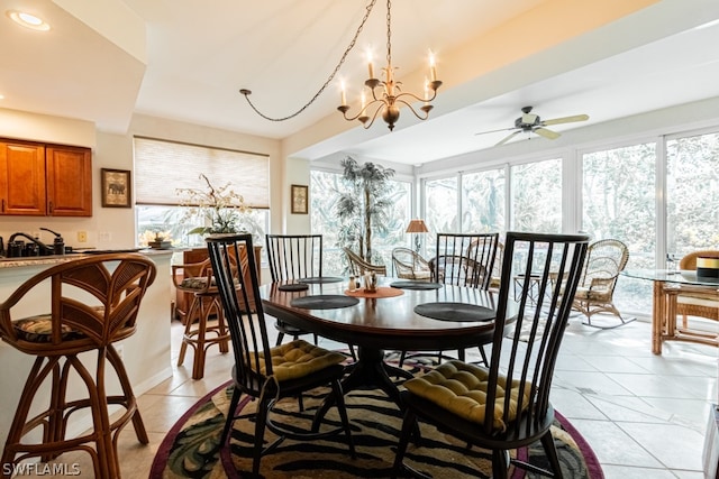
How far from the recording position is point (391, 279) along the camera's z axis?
2.61 meters

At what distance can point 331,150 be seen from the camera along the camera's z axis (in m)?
4.99

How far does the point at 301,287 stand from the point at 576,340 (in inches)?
121

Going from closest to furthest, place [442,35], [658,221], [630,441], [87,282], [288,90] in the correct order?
[87,282], [630,441], [442,35], [288,90], [658,221]

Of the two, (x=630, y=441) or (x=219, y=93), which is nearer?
(x=630, y=441)

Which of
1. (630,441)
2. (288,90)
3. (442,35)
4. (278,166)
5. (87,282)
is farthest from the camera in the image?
(278,166)

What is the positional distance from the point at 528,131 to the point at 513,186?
182 cm

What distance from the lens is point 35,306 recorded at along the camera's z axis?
171 centimetres

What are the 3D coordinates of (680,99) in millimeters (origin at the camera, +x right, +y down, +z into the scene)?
(3616, -1583, 3822)

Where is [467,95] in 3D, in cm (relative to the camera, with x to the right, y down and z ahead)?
(97, -128, 303)

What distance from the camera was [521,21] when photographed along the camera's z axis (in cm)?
234

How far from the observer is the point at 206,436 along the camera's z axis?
1838 mm

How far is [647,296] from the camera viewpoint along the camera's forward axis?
444 centimetres

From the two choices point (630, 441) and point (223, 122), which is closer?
point (630, 441)

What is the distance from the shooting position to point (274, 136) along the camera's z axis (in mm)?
5145

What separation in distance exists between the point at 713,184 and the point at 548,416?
439 cm

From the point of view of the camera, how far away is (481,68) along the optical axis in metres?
2.59

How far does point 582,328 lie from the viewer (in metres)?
4.06

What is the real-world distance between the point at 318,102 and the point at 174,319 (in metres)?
3.40

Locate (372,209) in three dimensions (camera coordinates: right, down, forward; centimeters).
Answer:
(22, -51, 573)

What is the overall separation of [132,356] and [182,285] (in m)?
0.74

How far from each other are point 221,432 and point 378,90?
3.11 m

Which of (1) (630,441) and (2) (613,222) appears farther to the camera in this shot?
(2) (613,222)
